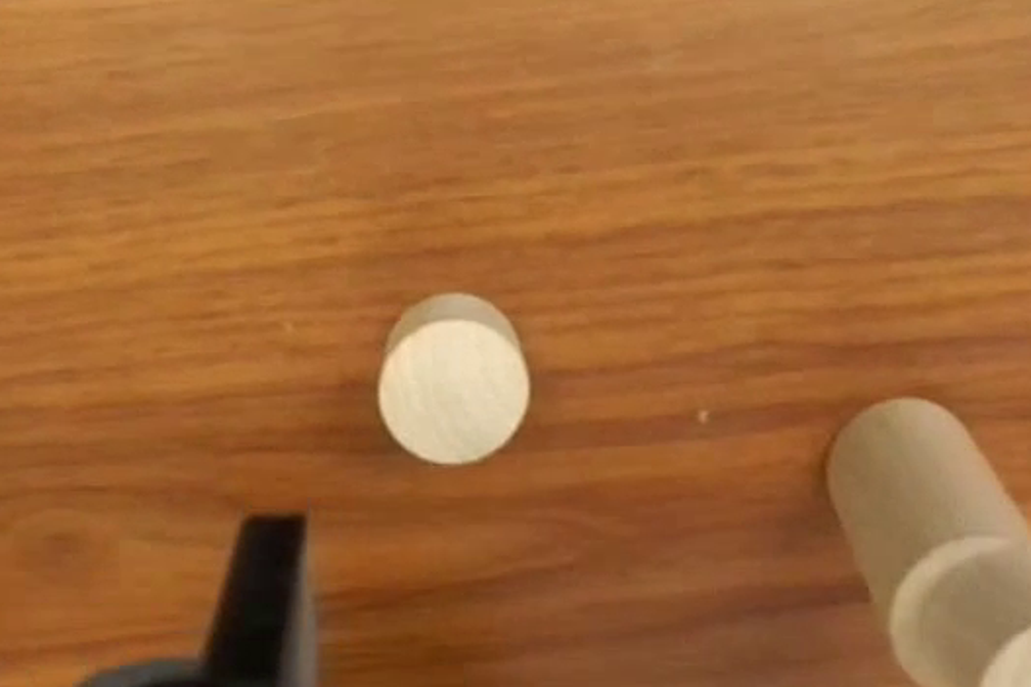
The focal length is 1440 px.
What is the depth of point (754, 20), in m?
0.29
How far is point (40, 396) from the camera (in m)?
0.31
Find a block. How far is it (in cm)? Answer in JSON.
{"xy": [456, 386], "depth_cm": 27.5}
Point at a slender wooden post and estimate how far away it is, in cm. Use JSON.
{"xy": [973, 594], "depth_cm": 24.0}
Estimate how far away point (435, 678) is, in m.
0.33
